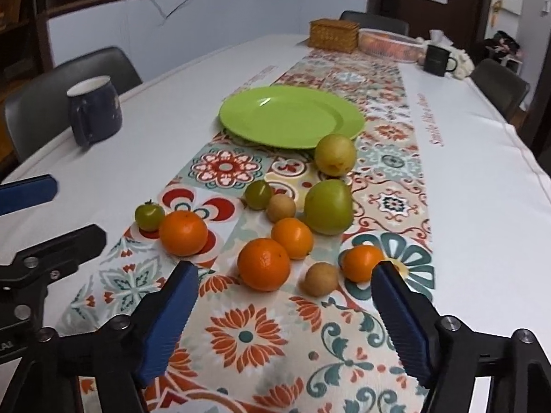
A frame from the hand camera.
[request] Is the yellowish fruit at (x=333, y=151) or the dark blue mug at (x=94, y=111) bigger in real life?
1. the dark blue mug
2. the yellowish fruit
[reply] 1. the dark blue mug
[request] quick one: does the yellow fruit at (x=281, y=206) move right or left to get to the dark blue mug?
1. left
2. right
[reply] 1. left
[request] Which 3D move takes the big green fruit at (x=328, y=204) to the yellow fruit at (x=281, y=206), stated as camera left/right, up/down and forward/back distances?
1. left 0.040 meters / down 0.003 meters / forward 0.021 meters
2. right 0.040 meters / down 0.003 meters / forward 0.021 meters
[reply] 1. left 0.040 meters / down 0.003 meters / forward 0.021 meters
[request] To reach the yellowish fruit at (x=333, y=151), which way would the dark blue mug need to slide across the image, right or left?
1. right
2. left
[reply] 1. right
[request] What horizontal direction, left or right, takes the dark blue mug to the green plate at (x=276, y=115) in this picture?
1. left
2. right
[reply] 2. right
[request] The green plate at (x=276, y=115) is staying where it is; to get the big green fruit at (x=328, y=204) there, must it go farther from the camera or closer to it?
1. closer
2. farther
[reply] 2. farther
